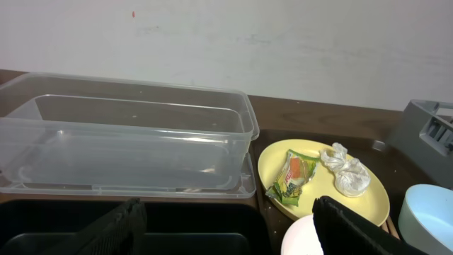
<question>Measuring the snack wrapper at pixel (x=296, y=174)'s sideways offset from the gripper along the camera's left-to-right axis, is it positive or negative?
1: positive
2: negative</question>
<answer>1: positive</answer>
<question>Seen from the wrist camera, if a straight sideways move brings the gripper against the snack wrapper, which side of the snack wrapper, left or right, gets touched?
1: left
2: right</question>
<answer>1: left</answer>
